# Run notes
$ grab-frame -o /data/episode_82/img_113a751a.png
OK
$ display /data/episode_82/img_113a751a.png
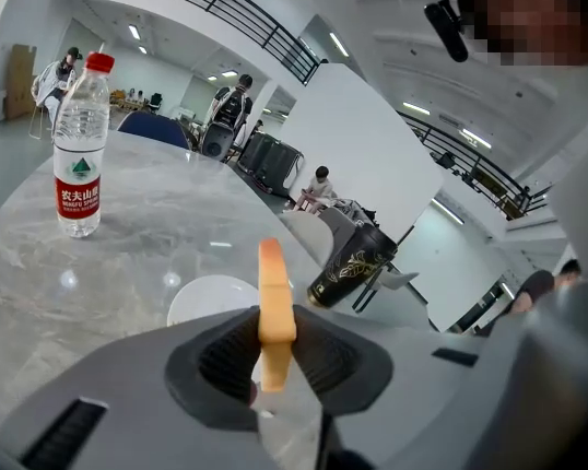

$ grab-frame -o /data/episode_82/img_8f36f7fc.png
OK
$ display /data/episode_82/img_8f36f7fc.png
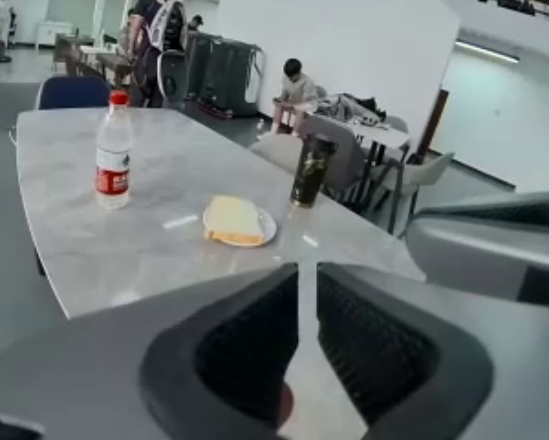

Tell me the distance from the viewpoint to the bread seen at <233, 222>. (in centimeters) 57.1cm
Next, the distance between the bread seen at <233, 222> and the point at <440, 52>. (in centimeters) 293.0cm
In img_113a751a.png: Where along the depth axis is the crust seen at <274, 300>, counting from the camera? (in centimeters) 10.8cm
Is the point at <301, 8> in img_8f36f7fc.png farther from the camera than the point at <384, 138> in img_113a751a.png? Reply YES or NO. YES
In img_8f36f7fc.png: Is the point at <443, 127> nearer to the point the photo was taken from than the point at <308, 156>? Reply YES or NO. NO
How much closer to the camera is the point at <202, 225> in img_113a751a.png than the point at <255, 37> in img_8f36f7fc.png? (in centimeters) 306.2cm
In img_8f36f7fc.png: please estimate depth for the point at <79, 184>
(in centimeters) 54.8cm
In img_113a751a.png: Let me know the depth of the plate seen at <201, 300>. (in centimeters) 18.6cm
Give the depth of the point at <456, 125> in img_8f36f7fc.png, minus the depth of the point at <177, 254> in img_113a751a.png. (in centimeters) 410.3cm
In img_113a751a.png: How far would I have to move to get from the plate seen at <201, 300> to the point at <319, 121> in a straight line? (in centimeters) 392.9cm
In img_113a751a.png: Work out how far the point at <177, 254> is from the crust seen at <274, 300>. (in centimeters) 20.3cm
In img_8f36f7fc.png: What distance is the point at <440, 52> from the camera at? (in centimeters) 217.9cm
